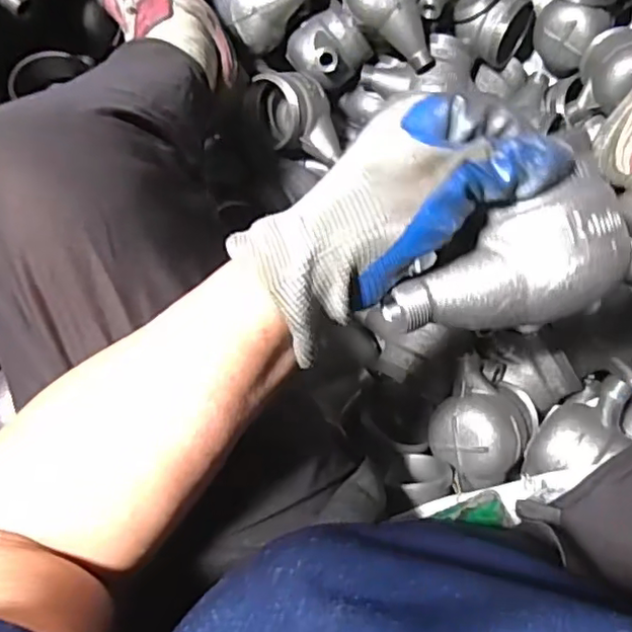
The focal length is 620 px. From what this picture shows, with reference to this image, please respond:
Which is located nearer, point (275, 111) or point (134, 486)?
point (134, 486)

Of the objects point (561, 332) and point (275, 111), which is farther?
point (275, 111)

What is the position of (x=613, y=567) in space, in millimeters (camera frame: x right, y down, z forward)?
(191, 162, 379)

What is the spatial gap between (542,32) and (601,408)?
458 millimetres

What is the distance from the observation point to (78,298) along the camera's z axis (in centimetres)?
29.5

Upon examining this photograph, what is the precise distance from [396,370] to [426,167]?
1.136 feet

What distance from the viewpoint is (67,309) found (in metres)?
0.30

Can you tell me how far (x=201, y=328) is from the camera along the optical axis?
0.27 metres

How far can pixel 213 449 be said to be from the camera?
27.8 cm

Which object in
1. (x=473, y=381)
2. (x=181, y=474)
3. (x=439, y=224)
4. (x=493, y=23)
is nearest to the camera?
(x=439, y=224)

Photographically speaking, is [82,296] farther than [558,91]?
No

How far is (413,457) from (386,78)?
0.43 m

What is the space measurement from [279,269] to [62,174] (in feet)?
0.38

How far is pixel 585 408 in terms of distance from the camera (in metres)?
0.52

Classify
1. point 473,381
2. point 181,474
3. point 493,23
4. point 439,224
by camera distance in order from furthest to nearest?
point 493,23 → point 473,381 → point 181,474 → point 439,224

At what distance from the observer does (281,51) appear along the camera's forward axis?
72.8 centimetres

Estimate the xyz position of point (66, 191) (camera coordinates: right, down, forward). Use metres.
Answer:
(-0.110, -0.055, 0.289)

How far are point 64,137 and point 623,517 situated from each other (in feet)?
1.29

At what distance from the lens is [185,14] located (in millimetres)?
566

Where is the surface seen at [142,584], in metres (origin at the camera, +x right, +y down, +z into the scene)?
(-0.086, 0.134, 0.315)

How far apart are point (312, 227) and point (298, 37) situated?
0.54 m

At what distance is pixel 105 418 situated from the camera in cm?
27.4

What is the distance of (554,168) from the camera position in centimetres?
25.6
